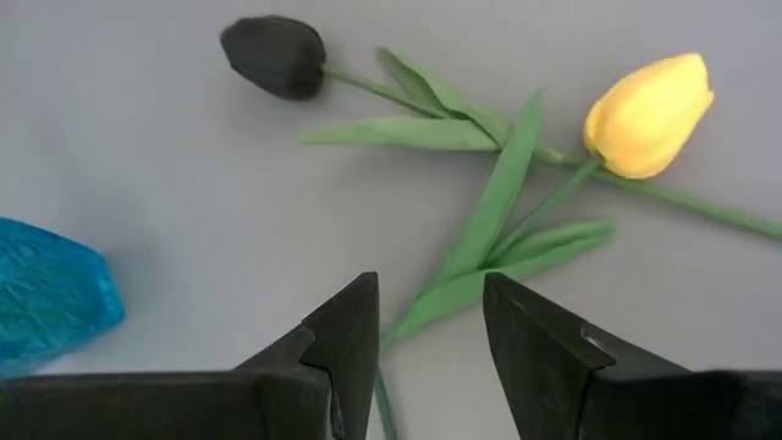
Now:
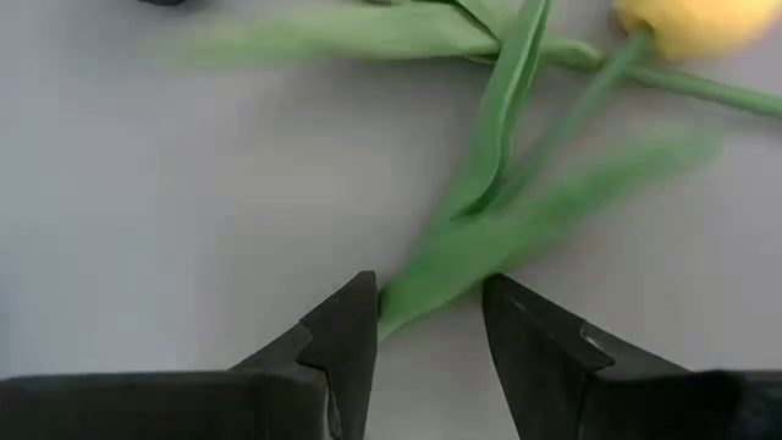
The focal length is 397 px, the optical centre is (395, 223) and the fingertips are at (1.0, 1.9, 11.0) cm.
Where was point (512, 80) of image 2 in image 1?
[511, 173]
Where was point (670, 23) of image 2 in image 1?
[614, 157]
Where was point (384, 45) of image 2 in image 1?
[426, 141]
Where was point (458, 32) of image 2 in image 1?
[474, 137]
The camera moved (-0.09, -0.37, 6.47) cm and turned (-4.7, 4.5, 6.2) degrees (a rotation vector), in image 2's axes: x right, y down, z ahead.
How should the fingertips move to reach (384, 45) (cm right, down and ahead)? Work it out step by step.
In image 1: (426, 141)
Lens distortion: small
Without the rotation = (426, 141) rotated by (4.7, -4.5, -6.2) degrees = (384, 105)
Shift in y = 105 - 45 = 60 px
Pixels from centre = 105 - 223 = -118 px
Depth = (focal length * move down - pixels from centre * move ahead) / shift = (397 * (-0.37) - (-118) * 6.47) / 60 = (-146.89 - (-763.46)) / 60 = 616.57 / 60 = 10.3 cm
Right of the camera = (x - centre x) * depth / focal length = (384 - 395) * 10.3 / 397 = -0.3 cm
Down from the camera = (y - centre y) * depth / focal length = (45 - 223) * 10.3 / 397 = -4.6 cm
Offset = (right, down, depth) - fingertips = (-0.3, -4.6, 10.3) - (1.0, 1.9, 11.0) = (-1.3, -6.5, -0.7) cm
Between the fingers? no
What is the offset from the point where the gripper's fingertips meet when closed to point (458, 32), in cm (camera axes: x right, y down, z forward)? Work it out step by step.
In image 1: (474, 137)
Lens distortion: small
Without the rotation = (474, 137) rotated by (4.7, -4.5, -6.2) degrees = (432, 97)
Shift in y = 97 - 32 = 65 px
Pixels from centre = 97 - 223 = -126 px
Depth = (focal length * move down - pixels from centre * move ahead) / shift = (397 * (-0.37) - (-126) * 6.47) / 65 = (-146.89 - (-815.22)) / 65 = 668.33 / 65 = 10.3 cm
Right of the camera = (x - centre x) * depth / focal length = (458 - 395) * 10.3 / 397 = 1.6 cm
Down from the camera = (y - centre y) * depth / focal length = (32 - 223) * 10.3 / 397 = -5.0 cm
Offset = (right, down, depth) - fingertips = (1.6, -5.0, 10.3) - (1.0, 1.9, 11.0) = (0.6, -6.9, -0.7) cm
Between the fingers? no
